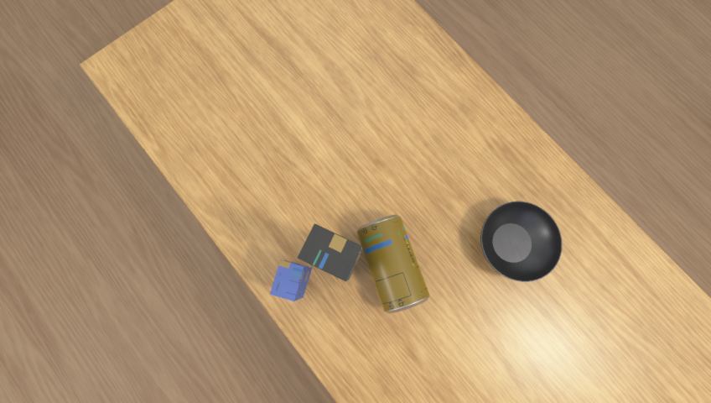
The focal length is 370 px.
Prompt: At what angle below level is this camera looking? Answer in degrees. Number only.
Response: 79

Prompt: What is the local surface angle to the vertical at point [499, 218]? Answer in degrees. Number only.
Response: 51

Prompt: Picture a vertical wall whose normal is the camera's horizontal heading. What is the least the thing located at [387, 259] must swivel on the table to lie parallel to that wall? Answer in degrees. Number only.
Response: 71

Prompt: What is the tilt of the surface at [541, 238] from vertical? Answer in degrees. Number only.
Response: 52

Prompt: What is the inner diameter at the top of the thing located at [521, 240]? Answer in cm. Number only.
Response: 11.1

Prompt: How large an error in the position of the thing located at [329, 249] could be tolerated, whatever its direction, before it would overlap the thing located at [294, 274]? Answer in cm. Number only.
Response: 1.0

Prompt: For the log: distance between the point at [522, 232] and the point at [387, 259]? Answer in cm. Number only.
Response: 22.0

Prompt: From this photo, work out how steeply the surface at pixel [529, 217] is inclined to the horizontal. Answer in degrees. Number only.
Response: 43

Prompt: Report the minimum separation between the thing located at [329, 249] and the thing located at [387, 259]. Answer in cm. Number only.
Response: 0.6

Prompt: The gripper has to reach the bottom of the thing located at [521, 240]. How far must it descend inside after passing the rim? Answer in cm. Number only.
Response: 3.2

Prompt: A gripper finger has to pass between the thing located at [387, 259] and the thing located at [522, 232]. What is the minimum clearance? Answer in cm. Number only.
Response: 9.2

